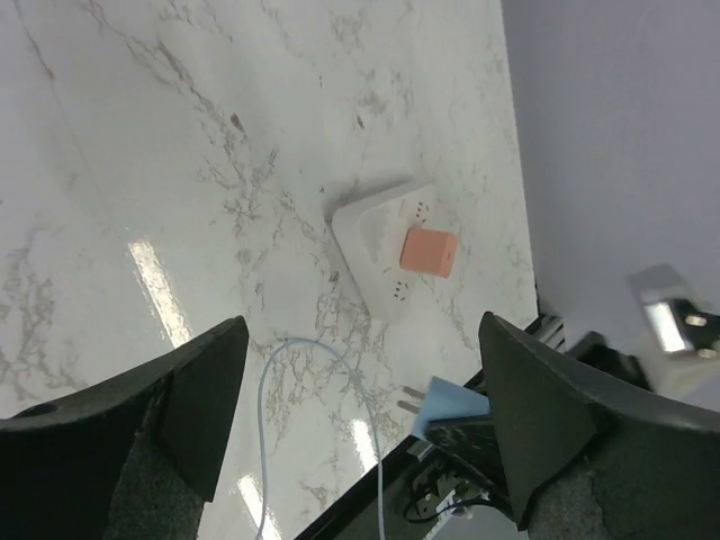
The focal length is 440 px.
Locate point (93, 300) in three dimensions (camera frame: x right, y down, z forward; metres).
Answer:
(-0.184, 0.020, 0.295)

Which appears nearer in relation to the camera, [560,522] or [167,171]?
[560,522]

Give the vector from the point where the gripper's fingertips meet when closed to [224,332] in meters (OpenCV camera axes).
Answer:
(-0.039, -0.001, -0.023)

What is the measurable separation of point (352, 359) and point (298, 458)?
0.108m

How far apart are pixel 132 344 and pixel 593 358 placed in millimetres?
312

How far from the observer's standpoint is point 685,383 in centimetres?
23.1

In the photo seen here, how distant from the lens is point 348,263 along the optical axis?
0.416m

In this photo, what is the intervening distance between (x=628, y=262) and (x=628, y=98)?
9.08 inches

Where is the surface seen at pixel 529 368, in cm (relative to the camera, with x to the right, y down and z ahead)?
(3.8, 2.3, 10.3)

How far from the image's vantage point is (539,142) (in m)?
0.664

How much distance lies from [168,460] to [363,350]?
0.377 meters

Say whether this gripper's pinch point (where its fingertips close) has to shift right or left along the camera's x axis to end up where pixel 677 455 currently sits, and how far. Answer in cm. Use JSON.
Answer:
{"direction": "right", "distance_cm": 4.0}

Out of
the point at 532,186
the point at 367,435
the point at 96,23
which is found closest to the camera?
the point at 96,23

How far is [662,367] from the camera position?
23.7cm

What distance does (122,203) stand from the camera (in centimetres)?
30.0

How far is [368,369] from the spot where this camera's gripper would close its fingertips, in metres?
0.333

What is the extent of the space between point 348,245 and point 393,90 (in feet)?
0.585

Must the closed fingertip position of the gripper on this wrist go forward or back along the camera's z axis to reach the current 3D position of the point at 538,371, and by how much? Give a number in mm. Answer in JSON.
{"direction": "back", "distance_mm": 52}

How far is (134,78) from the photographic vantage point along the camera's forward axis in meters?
0.296

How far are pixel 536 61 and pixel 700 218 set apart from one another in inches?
11.91

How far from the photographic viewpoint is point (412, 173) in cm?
48.2

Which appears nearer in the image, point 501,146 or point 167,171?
point 167,171

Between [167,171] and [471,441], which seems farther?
[167,171]

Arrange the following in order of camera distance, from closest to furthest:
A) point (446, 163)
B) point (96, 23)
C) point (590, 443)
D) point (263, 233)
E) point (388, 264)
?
point (590, 443), point (96, 23), point (263, 233), point (388, 264), point (446, 163)

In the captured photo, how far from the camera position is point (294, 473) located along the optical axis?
421mm

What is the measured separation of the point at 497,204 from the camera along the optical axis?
0.598 meters

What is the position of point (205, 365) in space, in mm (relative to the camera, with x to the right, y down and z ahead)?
(-41, 23, 111)
